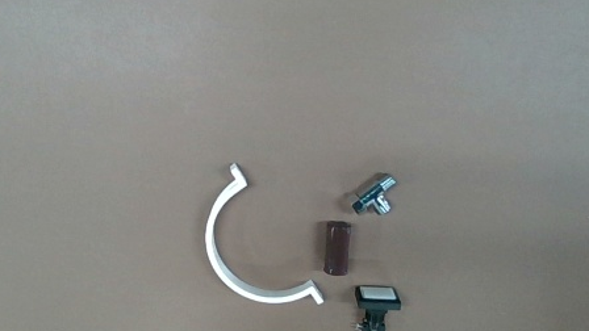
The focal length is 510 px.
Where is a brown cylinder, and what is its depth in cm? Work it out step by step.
Position in the image: (338, 230)
Edges: (336, 275), (339, 221)
Size in pixels = sqrt((339 - 336)^2 + (275 - 221)^2) = 54 px
Actual size: about 6.5 cm
Depth = focal length * actual size / size in pixels = 510 * 6.5 / 54 = 61.4 cm
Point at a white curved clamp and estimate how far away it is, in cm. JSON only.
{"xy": [241, 288], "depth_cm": 62.2}
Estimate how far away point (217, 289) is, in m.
0.645
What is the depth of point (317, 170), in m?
0.613
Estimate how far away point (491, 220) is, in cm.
61.7
